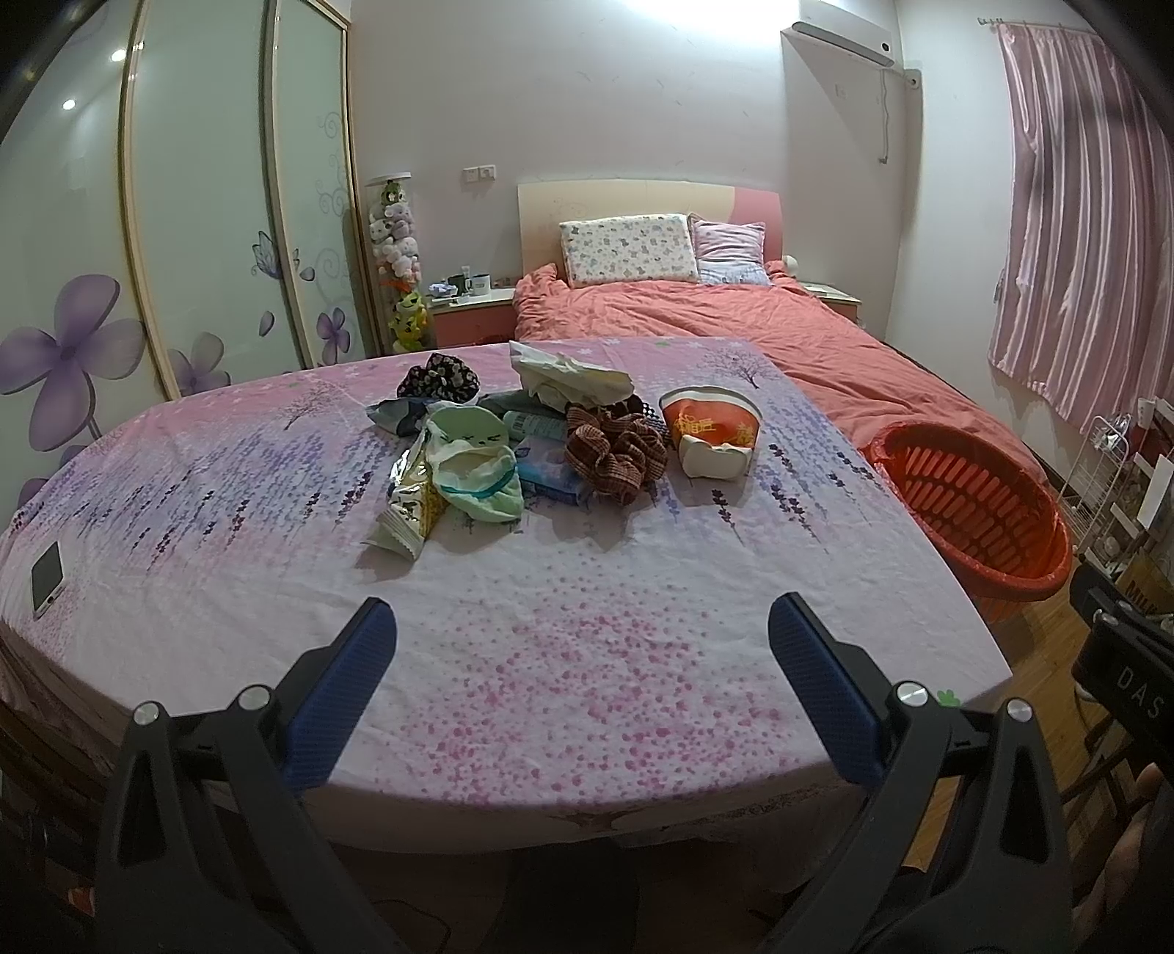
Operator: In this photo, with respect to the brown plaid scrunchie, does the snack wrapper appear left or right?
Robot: left
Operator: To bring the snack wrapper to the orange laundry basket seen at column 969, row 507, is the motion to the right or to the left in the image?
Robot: right
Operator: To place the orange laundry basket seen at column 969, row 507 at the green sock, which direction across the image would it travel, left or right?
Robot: left
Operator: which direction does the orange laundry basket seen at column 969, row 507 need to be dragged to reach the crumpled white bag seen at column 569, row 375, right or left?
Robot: left
